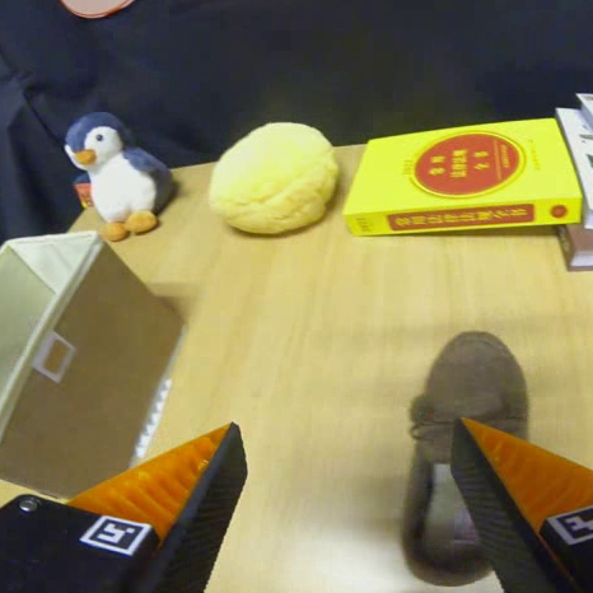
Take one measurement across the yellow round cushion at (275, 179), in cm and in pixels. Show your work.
Actual size ≈ 15.7 cm
Edges: (210, 179), (339, 179)
Size in the image = 339 - 210 = 129 px
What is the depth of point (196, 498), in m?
0.09
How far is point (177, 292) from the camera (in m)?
0.50
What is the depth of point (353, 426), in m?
0.33
